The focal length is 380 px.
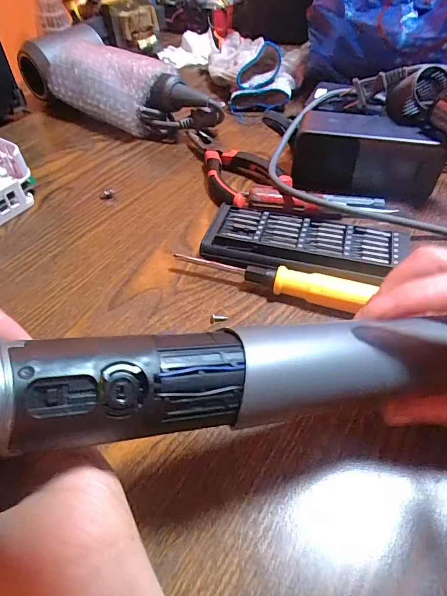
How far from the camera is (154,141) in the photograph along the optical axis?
443 mm

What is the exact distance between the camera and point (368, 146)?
0.338 metres

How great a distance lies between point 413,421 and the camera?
0.181 metres

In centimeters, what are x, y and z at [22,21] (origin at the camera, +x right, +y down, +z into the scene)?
(-29.3, -40.2, 56.0)

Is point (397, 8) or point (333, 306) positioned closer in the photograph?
point (333, 306)

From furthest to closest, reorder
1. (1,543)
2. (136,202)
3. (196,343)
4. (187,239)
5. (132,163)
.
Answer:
(132,163) > (136,202) > (187,239) > (196,343) > (1,543)

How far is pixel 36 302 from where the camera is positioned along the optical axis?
0.283m

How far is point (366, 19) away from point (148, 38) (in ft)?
1.196

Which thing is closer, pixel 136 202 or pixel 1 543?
pixel 1 543

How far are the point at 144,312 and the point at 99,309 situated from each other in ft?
0.108

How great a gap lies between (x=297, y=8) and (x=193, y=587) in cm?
85.0

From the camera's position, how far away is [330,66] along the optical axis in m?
0.478

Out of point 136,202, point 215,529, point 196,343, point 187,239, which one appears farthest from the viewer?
point 136,202

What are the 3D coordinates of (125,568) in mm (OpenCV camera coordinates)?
(-28, 78, 111)

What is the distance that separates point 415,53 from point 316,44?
0.501 feet

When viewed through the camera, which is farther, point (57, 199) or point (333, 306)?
point (57, 199)

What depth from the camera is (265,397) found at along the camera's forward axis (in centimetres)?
14.3

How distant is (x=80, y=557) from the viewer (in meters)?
0.107

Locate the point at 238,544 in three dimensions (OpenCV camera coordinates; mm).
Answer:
(7, 114, 178)

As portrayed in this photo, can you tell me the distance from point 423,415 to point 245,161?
0.293 m

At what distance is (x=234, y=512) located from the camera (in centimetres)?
18.7

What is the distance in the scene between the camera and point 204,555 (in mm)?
175

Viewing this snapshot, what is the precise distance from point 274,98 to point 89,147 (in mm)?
234
